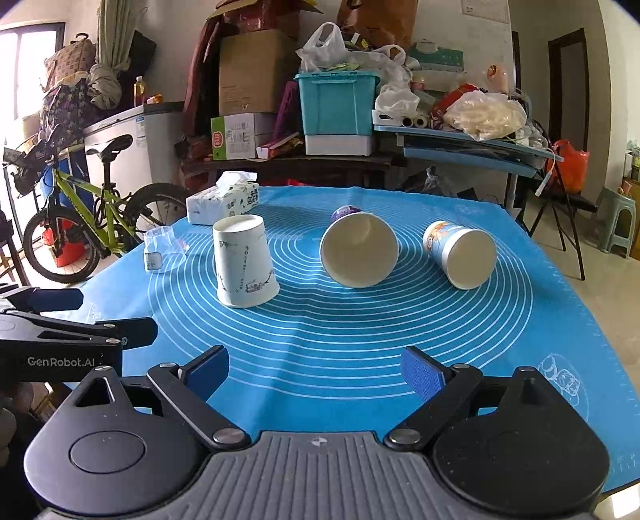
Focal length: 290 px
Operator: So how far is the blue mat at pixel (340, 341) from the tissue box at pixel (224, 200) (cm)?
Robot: 34.4 cm.
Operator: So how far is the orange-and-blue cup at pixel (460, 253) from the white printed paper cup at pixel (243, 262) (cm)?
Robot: 21.7 cm.
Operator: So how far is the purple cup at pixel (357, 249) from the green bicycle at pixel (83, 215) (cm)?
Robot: 118.0 cm.
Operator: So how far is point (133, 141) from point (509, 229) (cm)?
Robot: 155.9 cm.
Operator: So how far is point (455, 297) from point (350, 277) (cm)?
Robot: 11.5 cm.
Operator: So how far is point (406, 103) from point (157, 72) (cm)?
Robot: 160.8 cm.
